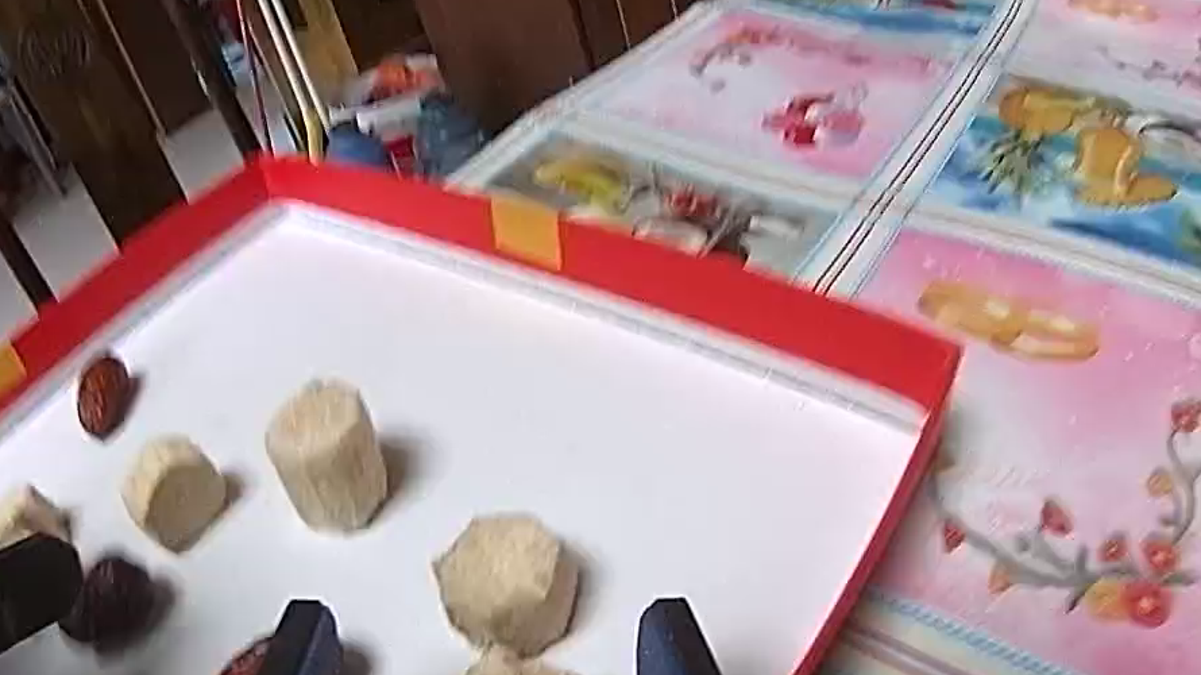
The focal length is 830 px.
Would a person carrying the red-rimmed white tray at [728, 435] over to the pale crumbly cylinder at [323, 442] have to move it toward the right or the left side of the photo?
left
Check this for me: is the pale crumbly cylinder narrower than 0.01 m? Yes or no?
no
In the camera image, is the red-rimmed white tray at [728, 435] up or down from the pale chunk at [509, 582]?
up
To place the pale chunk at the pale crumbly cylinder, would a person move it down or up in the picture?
up
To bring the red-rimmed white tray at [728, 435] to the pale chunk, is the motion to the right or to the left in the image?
left
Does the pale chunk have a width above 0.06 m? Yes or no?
no
